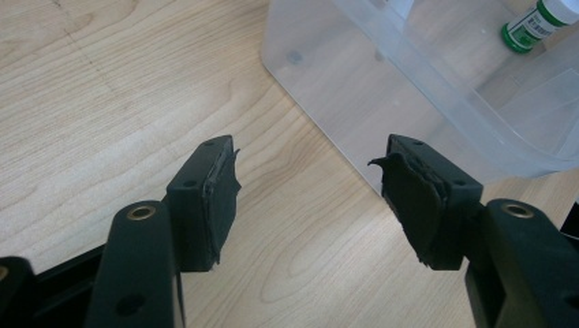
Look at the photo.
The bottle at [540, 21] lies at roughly 29 centimeters from the camera.
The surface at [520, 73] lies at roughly 31 centimeters from the camera.
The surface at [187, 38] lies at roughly 22 centimeters from the camera.
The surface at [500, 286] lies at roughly 6 centimeters from the camera.
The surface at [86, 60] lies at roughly 20 centimeters from the camera.
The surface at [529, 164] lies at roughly 12 centimeters from the camera.
